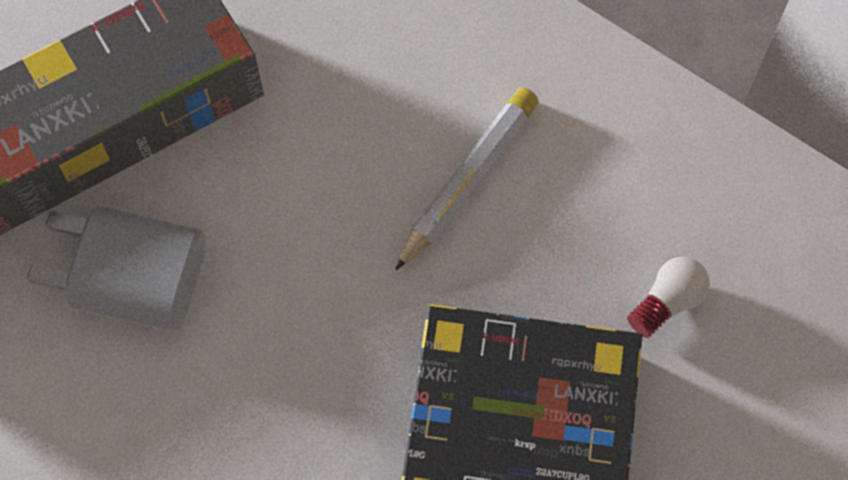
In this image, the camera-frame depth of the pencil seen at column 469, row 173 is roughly 59.3 centimeters.
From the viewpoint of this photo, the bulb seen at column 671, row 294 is 56.7 centimeters away.
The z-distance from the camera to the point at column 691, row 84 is 61.7 centimeters.
